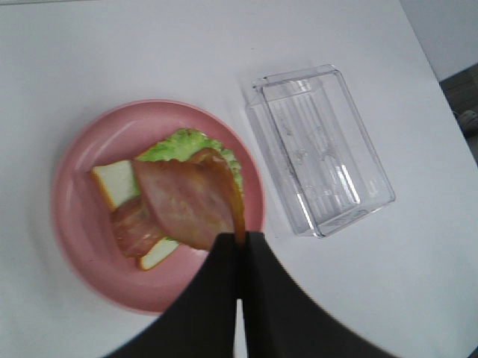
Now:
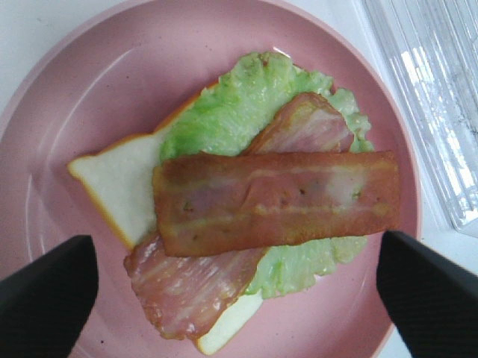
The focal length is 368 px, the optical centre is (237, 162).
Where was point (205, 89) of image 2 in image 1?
[158, 142]
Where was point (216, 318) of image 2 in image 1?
[151, 247]
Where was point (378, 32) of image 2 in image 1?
[255, 127]
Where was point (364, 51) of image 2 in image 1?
[247, 135]
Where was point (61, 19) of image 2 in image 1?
[94, 106]
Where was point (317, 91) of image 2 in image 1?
[214, 148]
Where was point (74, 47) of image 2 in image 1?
[102, 118]
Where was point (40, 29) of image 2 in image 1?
[84, 109]
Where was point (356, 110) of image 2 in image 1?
[234, 159]
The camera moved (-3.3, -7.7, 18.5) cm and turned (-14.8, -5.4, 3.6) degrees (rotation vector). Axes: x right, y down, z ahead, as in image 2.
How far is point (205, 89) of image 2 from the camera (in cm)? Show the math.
In image 1: (158, 142)
Lens distortion: small
With the camera's turn undone = (158, 142) rotated by (14.8, 5.4, -3.6) degrees = (187, 48)
Shift in y = 48 − 89 = -41 px
Pixels from centre = 48 − 162 = -114 px
Depth = (focal length × move down − pixels from centre × move ahead) ÷ shift = (368 × (-7.7) − (-114) × 18.5) ÷ (-41) = (-2833.6 − (-2109)) ÷ (-41) = -724.6 ÷ (-41) = 17.7 cm
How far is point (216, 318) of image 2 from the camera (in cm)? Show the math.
In image 1: (151, 247)
Lens distortion: small
With the camera's turn undone = (151, 247) rotated by (14.8, 5.4, -3.6) degrees = (191, 154)
Shift in y = 154 − 318 = -164 px
Pixels from centre = 154 − 162 = -8 px
Depth = (focal length × move down − pixels from centre × move ahead) ÷ shift = (368 × (-7.7) − (-8) × 18.5) ÷ (-164) = (-2833.6 − (-148)) ÷ (-164) = -2685.6 ÷ (-164) = 16.4 cm
